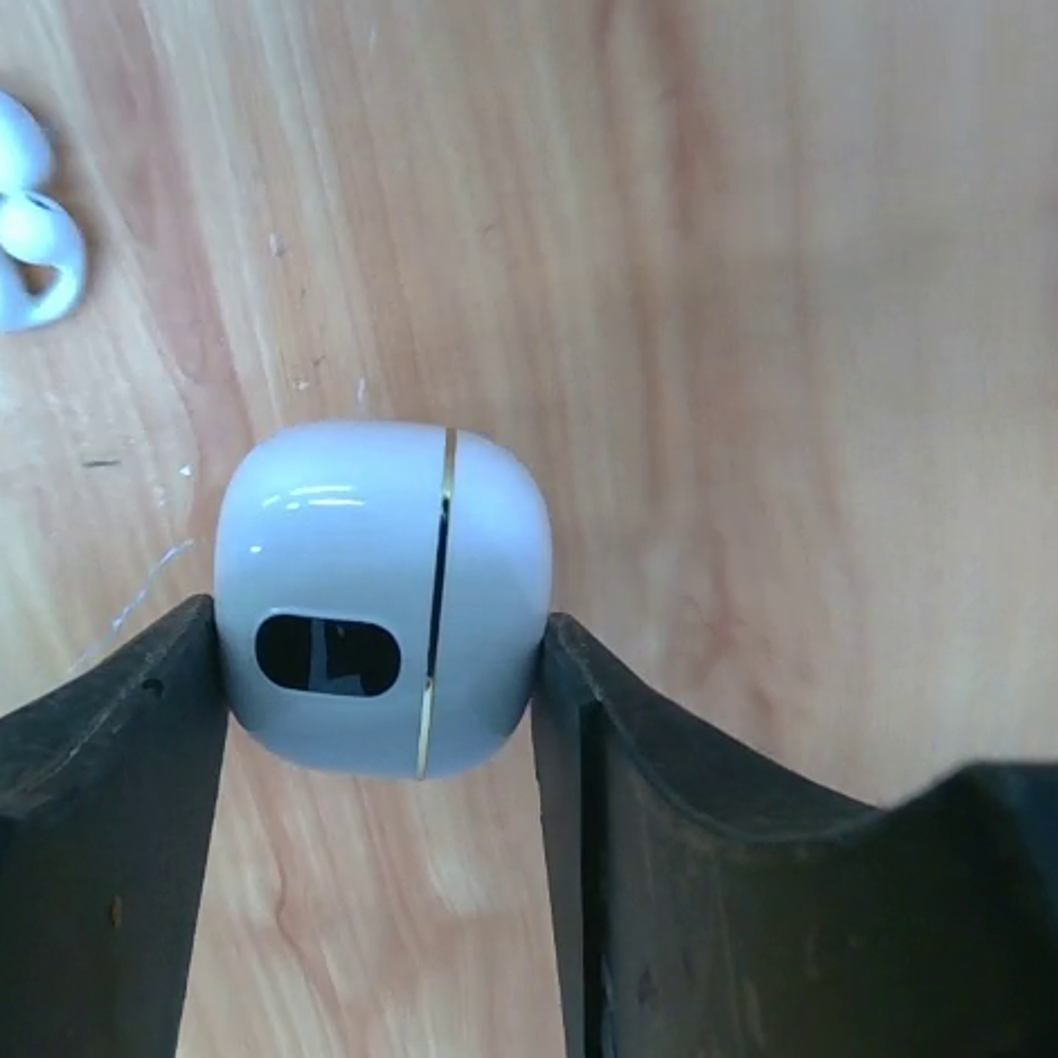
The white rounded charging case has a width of 42mm.
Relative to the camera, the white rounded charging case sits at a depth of 120mm.
